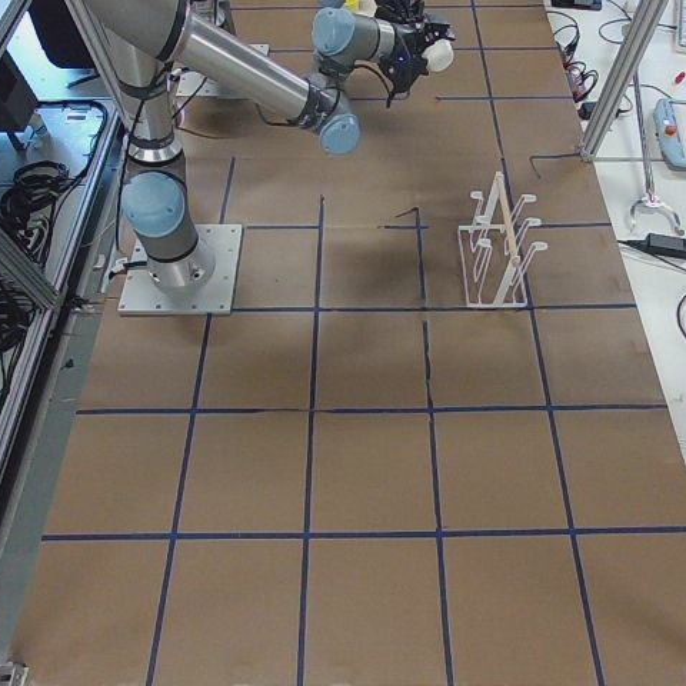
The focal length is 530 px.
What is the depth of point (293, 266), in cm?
124.6
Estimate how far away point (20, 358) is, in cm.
187.3
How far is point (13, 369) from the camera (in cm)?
185.5
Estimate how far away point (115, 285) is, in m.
1.22
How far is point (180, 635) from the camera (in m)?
0.87
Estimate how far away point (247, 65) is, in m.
0.83
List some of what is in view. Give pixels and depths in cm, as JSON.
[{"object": "white cup drying rack", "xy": [496, 263], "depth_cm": 123.6}, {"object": "black power adapter", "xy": [675, 246], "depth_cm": 133.9}, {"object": "aluminium frame post", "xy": [642, 32], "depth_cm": 110.3}, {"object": "reacher grabber tool", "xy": [650, 202], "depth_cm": 141.7}]
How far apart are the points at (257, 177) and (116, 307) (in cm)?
49.3
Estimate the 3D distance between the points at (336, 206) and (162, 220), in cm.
46.3
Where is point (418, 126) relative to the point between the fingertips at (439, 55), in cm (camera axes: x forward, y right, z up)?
34.2, -1.3, -2.1
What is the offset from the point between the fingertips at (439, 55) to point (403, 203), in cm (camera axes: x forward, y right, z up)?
19.4, -6.4, -27.6
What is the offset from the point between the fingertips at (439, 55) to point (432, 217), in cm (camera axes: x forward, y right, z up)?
16.2, 0.5, -32.0
